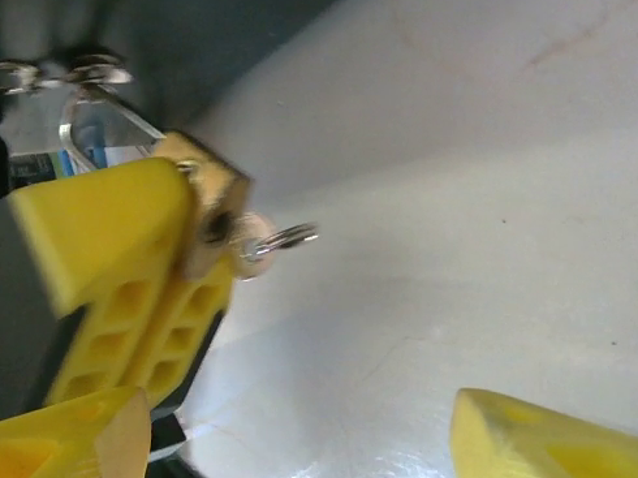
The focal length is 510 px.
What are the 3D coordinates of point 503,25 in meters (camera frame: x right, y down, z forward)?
(0.042, -0.049, 0.117)

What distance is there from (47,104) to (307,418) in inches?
6.52

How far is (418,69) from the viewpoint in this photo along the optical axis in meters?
0.139

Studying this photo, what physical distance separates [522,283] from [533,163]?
1.18 inches

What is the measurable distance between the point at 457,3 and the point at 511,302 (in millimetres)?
76

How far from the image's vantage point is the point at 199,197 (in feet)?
0.391

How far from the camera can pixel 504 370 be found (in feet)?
0.458

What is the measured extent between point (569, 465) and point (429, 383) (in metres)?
0.090

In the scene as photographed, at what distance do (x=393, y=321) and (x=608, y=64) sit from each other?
0.097 meters

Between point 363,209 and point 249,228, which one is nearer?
point 249,228

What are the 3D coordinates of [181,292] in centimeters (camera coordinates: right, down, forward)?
(-3.5, 1.3, 12.8)

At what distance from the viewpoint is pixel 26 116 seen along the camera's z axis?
0.176 m

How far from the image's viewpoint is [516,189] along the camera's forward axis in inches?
4.91

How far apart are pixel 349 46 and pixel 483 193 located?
2.48 inches

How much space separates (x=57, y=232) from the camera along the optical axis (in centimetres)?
10.9

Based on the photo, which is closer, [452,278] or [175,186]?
[175,186]

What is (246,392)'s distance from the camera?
0.905 ft

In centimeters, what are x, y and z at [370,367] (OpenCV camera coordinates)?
(1.8, 4.6, 18.5)

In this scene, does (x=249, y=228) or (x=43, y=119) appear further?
(x=43, y=119)

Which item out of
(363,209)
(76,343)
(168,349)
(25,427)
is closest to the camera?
(25,427)

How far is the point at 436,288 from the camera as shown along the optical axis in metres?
0.152

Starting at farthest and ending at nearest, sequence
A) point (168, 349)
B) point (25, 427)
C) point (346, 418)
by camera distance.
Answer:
1. point (346, 418)
2. point (168, 349)
3. point (25, 427)

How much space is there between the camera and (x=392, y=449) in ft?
0.609
